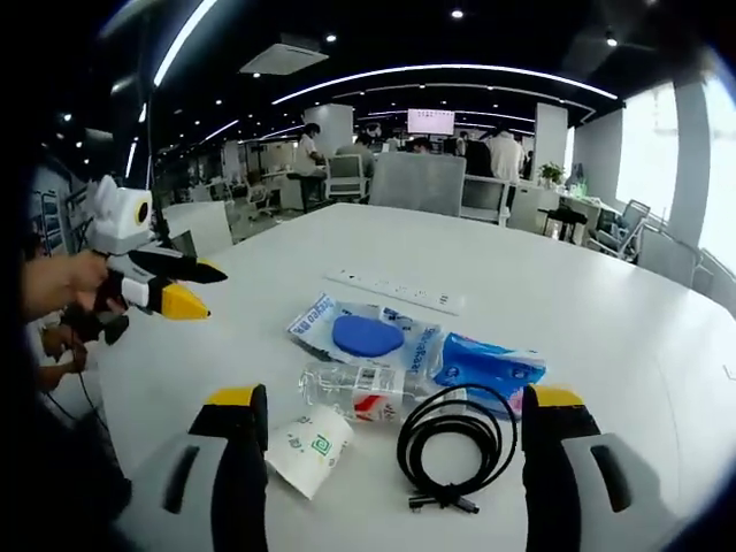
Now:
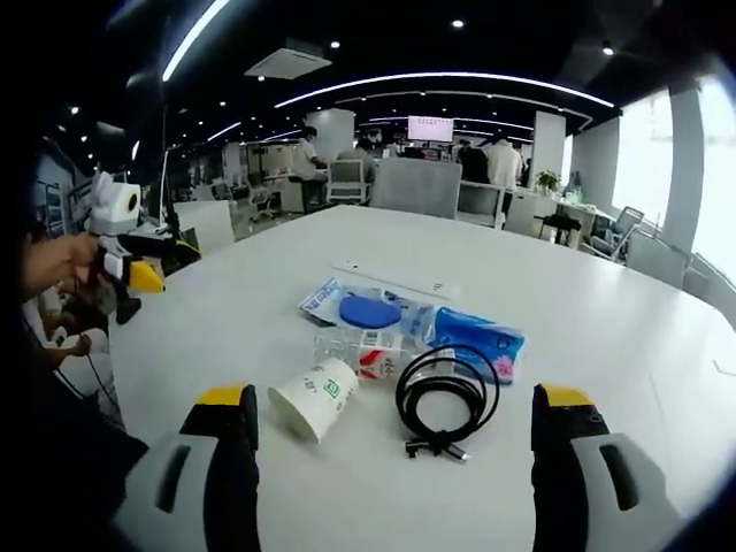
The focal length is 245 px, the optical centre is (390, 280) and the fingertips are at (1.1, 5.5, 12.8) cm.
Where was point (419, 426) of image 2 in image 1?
[424, 479]
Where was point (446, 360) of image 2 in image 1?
[457, 403]
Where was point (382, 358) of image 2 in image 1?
[381, 404]
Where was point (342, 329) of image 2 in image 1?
[334, 363]
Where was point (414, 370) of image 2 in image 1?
[419, 416]
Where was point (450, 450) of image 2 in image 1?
[459, 503]
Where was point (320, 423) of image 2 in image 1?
[309, 484]
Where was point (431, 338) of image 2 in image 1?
[438, 370]
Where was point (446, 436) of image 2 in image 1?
[455, 489]
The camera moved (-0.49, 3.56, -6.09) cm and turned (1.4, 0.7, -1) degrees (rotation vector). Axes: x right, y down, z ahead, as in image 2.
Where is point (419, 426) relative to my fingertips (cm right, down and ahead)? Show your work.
Same point in image 1: (424, 479)
Lens distortion: too large to triangulate
Depth by eye ≈ 22.6 cm
Right of the camera ≈ 3.1 cm
Down from the camera ≈ 15.5 cm
From the fingertips = (right, down, depth) − fingertips = (3.1, 15.5, 22.6) − (1.1, 5.5, 12.8) = (2.0, 10.0, 9.8) cm
Is that point where the fingertips would close? no
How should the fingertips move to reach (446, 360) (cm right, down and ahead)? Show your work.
Same point in image 1: (457, 403)
Lens distortion: too large to triangulate
Depth by eye ≈ 27.8 cm
Right of the camera ≈ 6.8 cm
Down from the camera ≈ 9.6 cm
From the fingertips = (right, down, depth) − fingertips = (6.8, 9.6, 27.8) − (1.1, 5.5, 12.8) = (5.7, 4.1, 15.0) cm
Is that point where the fingertips would close? no
